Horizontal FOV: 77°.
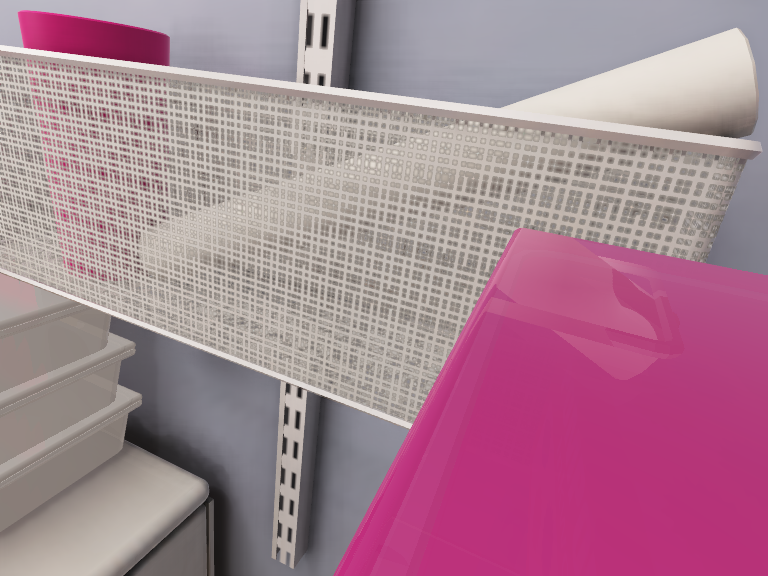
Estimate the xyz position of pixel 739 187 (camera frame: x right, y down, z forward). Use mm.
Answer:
(187, -53, 253)

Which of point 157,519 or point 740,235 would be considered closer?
point 740,235

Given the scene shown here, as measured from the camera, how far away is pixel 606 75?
19.2cm

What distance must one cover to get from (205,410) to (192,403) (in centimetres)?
1.7

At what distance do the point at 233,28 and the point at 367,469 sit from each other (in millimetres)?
363

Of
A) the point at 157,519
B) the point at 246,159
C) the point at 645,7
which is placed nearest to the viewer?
the point at 246,159

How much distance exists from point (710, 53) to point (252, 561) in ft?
1.898

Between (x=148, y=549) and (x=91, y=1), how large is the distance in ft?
1.503

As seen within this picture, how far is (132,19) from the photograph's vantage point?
38.2 centimetres

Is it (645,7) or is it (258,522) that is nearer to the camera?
(645,7)

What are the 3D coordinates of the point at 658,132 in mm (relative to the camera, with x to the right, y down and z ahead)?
(83, -47, 146)

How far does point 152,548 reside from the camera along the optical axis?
0.415 metres

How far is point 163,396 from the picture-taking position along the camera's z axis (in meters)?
0.504

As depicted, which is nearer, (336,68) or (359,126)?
(359,126)

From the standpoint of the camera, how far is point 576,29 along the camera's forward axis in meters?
0.262

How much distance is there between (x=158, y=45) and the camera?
293mm

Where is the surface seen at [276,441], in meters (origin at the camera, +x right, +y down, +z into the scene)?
(-0.101, 0.144, 0.453)

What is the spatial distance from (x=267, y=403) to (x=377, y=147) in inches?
12.61

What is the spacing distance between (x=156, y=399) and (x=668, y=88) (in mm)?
517

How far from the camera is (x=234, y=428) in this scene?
47.2 cm

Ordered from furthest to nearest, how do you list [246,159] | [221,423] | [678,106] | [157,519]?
[221,423]
[157,519]
[246,159]
[678,106]

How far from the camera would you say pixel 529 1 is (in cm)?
26.8

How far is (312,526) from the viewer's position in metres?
0.466
